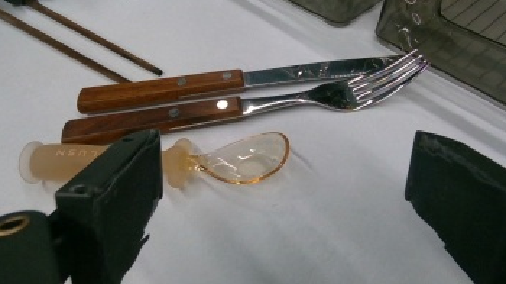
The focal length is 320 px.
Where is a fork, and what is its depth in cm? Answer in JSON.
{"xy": [352, 94], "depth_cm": 17.8}
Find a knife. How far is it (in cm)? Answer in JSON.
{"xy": [145, 93], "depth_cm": 18.0}
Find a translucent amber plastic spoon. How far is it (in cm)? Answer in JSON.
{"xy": [252, 158], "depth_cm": 15.7}
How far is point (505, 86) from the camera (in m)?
0.165
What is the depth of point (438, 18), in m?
0.172
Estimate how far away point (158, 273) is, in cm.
12.6
